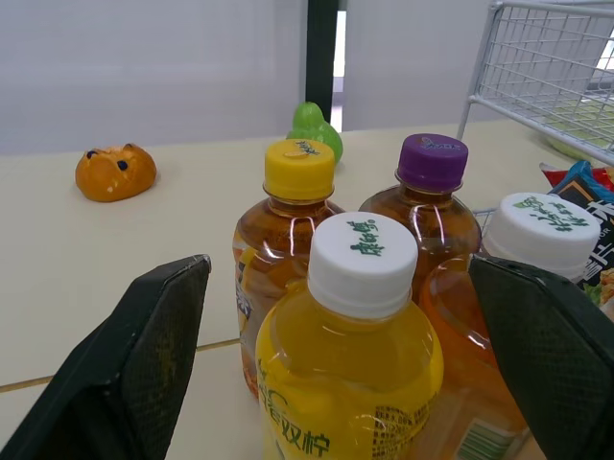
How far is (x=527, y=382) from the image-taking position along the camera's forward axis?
0.076m

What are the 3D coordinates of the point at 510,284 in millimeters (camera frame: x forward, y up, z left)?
(83, -12, -45)

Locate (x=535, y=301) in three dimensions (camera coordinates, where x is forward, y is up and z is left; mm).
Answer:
(74, -14, -45)

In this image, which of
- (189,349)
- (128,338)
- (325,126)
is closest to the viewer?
(128,338)

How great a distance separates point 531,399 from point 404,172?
109 millimetres

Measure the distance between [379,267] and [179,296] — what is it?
0.153 feet

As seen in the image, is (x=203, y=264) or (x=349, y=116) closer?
(x=203, y=264)

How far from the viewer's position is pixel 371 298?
3.76 inches

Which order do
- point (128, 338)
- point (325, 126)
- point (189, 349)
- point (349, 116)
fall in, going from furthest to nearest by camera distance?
point (349, 116), point (325, 126), point (189, 349), point (128, 338)

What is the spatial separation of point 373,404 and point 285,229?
8.0 cm

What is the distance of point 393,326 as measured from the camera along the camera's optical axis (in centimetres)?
11.0

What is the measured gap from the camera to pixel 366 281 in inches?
3.64

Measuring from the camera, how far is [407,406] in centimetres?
10.3

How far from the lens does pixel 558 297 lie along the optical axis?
7.0cm

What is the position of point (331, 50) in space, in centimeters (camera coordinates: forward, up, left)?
(69.5, 32.9, -4.3)

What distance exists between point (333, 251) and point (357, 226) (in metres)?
0.013

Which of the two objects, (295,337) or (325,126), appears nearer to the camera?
(295,337)

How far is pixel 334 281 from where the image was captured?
3.77 inches

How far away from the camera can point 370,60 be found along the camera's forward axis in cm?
75.6

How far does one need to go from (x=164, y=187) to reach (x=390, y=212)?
343 mm

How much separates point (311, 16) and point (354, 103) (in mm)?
201

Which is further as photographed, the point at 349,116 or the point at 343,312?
the point at 349,116

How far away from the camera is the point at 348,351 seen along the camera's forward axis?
4.11 inches
